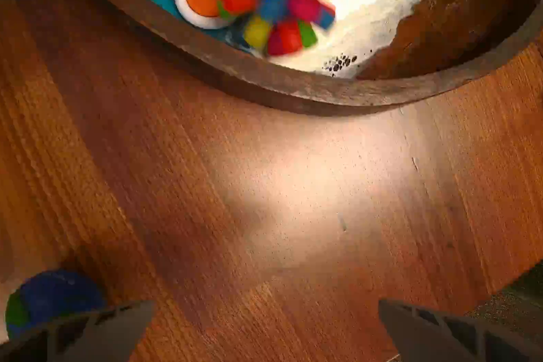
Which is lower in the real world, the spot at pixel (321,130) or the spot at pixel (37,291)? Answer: the spot at pixel (321,130)
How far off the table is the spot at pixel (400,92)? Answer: about 47 millimeters
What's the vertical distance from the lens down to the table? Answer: about 246 millimeters
